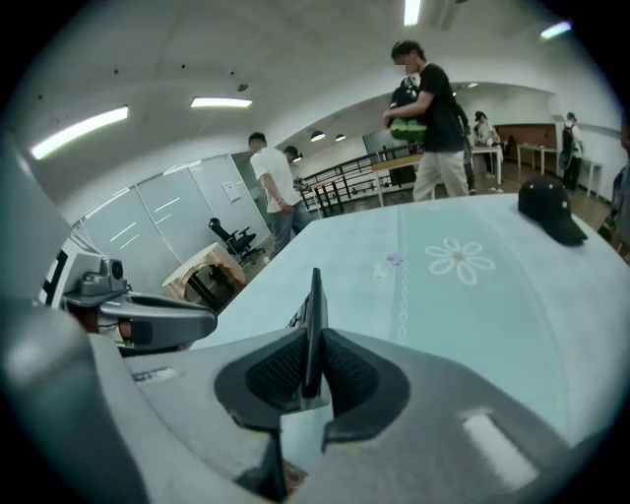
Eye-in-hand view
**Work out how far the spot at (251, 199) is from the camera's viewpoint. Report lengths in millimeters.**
Estimated at 3381 mm.

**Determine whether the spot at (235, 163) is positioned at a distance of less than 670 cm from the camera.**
yes

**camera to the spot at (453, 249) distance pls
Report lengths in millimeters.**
Roughly 278 mm from the viewpoint.

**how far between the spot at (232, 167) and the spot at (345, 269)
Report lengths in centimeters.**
Approximately 385.0 cm.

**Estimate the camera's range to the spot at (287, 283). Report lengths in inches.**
Roughly 16.3 in from the viewpoint.

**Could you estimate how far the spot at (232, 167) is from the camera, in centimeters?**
Estimated at 291.6 cm.

